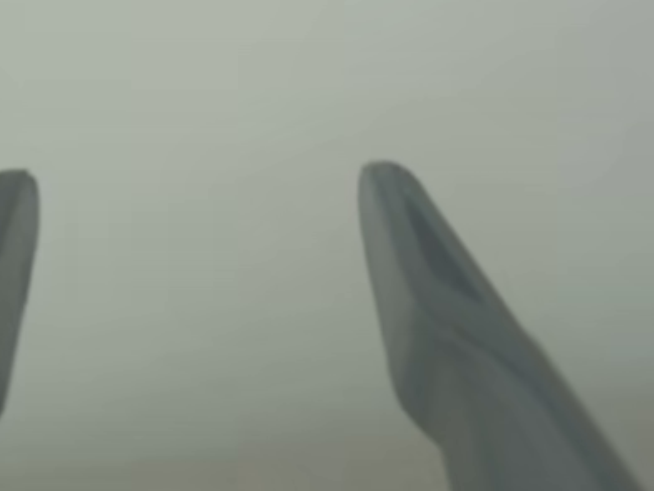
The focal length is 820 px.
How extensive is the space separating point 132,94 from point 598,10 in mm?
329

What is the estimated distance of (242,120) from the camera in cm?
55.6

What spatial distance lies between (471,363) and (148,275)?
0.531m

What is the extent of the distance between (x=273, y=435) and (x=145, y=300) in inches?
5.98

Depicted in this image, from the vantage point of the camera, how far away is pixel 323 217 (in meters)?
0.595

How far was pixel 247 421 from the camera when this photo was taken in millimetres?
648

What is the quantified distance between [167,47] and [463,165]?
229 millimetres

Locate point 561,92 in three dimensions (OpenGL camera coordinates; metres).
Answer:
(0.166, 0.111, -0.590)

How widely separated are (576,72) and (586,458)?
1.828 ft

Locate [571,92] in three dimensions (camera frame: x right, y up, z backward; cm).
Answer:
(17.4, 11.1, -59.1)

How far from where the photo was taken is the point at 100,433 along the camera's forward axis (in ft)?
2.072

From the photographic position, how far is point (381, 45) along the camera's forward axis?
0.553 meters

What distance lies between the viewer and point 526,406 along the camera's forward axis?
0.073 m

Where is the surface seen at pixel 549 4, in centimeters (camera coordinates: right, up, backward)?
(15.4, 16.8, -56.3)

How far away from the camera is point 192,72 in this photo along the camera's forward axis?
0.536 meters

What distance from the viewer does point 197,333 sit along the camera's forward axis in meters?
0.613

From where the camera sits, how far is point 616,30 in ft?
1.900
